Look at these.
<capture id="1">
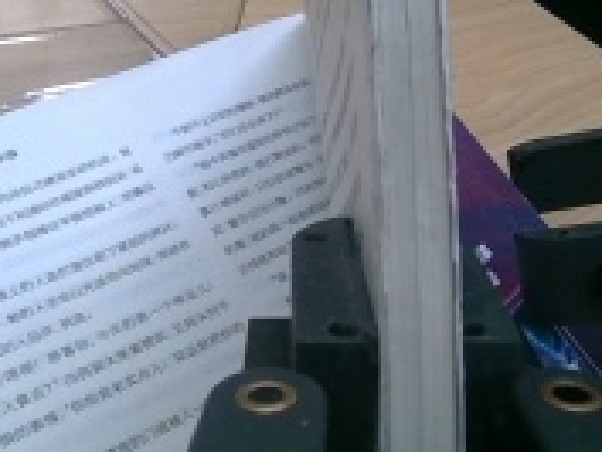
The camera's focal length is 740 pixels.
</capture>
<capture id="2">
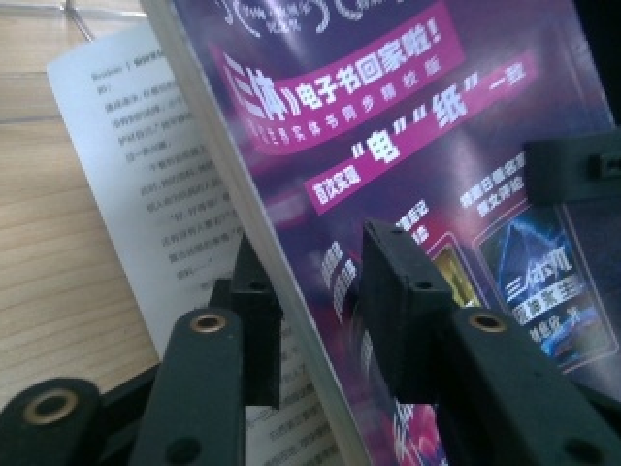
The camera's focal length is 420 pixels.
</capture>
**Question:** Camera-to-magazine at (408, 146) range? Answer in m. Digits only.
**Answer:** 0.150

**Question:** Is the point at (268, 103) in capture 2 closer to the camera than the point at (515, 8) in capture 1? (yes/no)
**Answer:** yes

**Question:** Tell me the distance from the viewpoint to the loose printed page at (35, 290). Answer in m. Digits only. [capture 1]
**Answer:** 0.188

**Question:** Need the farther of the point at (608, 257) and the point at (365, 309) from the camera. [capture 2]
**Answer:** point at (608, 257)

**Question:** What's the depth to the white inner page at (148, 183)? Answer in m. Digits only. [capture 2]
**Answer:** 0.170

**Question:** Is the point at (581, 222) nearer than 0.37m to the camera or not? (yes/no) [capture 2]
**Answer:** yes

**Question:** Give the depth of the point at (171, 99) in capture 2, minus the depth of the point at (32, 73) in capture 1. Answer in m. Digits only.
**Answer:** -0.092

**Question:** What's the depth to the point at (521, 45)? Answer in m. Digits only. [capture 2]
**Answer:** 0.164

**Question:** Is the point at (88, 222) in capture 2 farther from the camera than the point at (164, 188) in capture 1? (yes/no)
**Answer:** no

